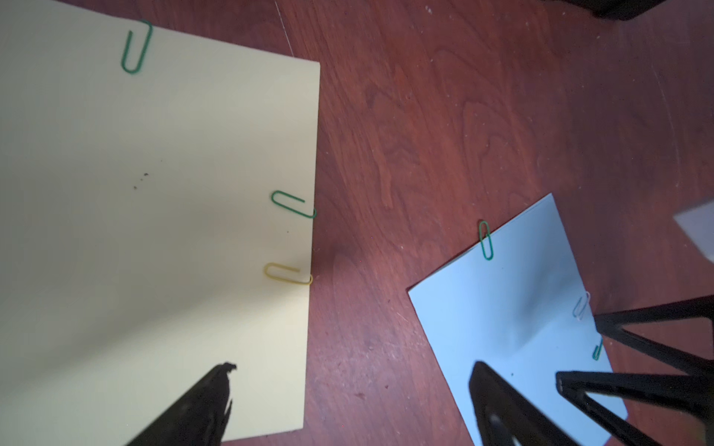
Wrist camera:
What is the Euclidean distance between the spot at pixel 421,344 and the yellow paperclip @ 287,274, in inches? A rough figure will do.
approx. 4 in

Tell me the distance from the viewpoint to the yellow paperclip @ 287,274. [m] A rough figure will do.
approx. 0.15 m

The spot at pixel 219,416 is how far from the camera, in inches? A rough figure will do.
approx. 3 in

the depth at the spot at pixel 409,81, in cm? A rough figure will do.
approx. 17 cm

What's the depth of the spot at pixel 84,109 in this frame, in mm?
approx. 126 mm

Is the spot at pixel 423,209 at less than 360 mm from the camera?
yes

